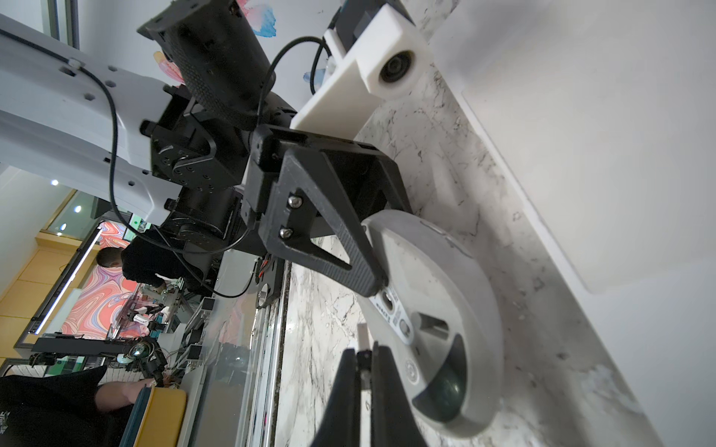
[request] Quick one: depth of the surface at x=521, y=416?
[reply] Around 0.098 m.
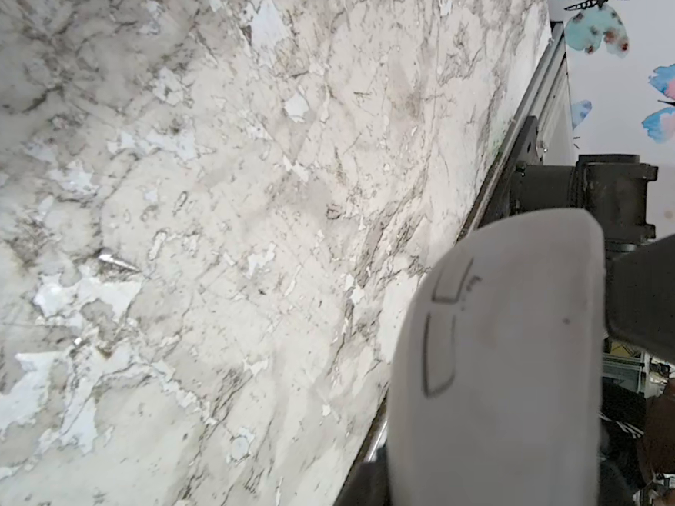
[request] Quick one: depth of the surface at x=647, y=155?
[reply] Around 0.699 m.
